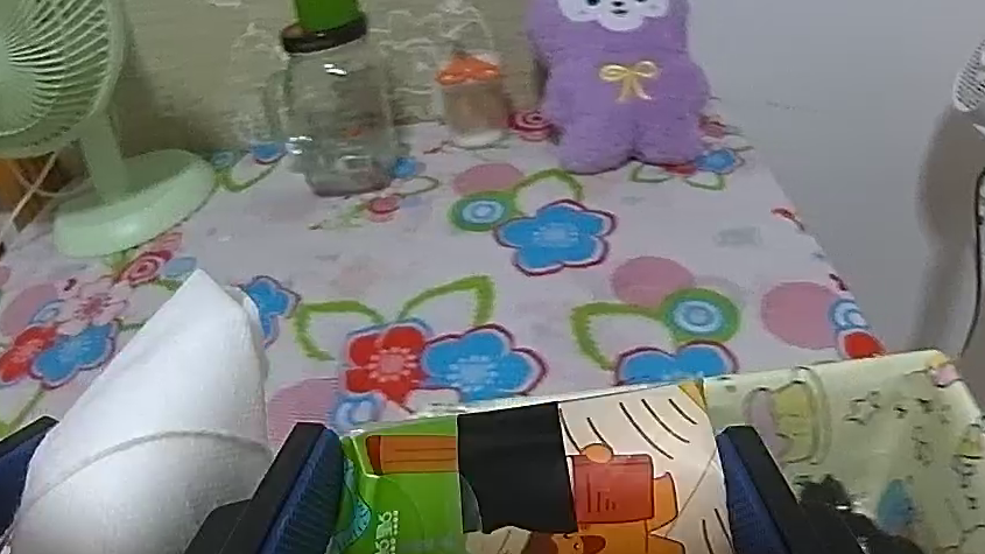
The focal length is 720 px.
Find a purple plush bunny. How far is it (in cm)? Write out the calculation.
Location: (618, 47)
Opposite edges: (542, 64), (688, 39)
Size in the image = √((688 - 542)² + (64 - 39)²) = 148 px
Real size ≈ 12.4 cm
Distance = focal length × real size / size in the image = 720 × 12.4 / 148 = 60.3 cm
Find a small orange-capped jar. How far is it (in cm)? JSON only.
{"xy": [472, 99], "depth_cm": 61.0}
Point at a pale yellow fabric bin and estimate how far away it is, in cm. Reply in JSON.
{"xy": [938, 449], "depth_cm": 22.0}
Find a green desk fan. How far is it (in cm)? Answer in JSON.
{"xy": [6, 64], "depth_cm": 40.9}
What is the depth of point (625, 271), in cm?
46.1
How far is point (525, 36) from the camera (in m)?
0.67
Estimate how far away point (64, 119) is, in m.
0.47
